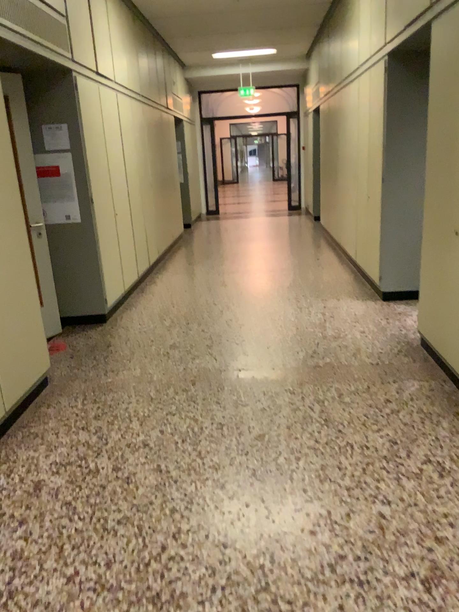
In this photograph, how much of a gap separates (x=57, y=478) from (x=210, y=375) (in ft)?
4.43

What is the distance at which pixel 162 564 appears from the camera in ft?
6.31

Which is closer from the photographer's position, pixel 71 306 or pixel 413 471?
pixel 413 471

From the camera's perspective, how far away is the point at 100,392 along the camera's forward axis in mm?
3395

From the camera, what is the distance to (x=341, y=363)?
11.9 ft

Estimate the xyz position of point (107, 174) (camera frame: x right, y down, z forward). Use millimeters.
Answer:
(-1153, -1190, 4832)

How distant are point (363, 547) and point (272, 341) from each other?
2269 mm

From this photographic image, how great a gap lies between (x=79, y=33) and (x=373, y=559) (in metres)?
4.36

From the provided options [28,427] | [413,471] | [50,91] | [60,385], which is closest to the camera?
[413,471]

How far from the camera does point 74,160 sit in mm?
4363

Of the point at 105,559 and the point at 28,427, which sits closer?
the point at 105,559

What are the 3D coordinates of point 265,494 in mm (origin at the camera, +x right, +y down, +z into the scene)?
(166, 881, 2281)

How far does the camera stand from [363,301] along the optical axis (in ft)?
16.3

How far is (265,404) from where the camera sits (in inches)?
123

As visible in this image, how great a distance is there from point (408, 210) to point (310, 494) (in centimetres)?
319

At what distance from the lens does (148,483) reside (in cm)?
241

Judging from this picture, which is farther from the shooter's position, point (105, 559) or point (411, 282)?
point (411, 282)

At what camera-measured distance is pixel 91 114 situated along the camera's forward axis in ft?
14.5

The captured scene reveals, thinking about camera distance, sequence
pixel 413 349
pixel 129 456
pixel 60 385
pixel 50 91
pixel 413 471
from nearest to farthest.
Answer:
pixel 413 471, pixel 129 456, pixel 60 385, pixel 413 349, pixel 50 91

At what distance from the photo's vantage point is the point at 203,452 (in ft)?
8.67

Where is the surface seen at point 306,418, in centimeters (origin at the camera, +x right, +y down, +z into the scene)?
(45, 69, 292)

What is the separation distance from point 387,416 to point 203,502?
47.5 inches

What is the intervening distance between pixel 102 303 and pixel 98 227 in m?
0.72
